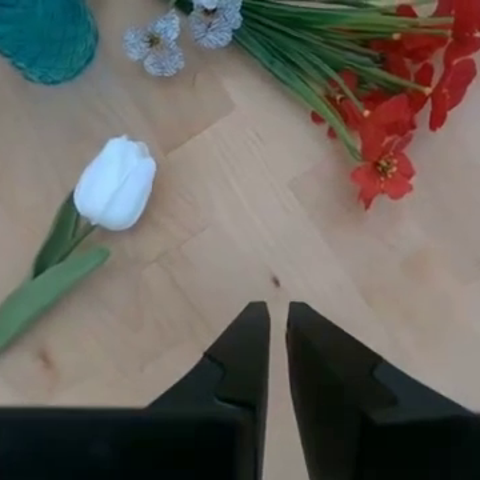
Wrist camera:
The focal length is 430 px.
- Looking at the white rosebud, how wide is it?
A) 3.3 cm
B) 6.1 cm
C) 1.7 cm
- A
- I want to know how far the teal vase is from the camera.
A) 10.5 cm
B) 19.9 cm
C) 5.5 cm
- B
